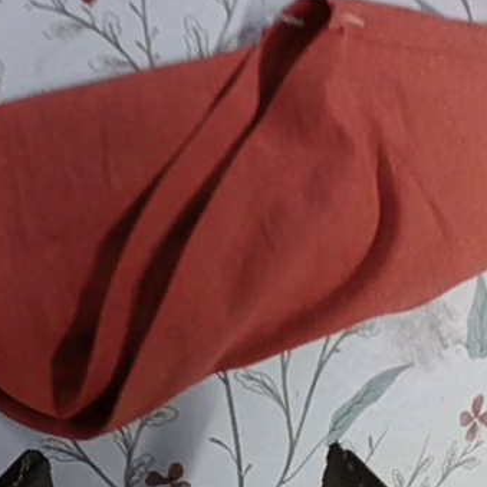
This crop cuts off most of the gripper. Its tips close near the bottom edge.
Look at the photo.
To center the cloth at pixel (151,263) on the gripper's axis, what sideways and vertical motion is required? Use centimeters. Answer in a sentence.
It's 0.9 cm to the left and 2.8 cm up in the gripper's frame.

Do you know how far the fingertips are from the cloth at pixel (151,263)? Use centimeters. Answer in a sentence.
The gap from the gripper tips to the cloth at pixel (151,263) is around 5.1 cm.

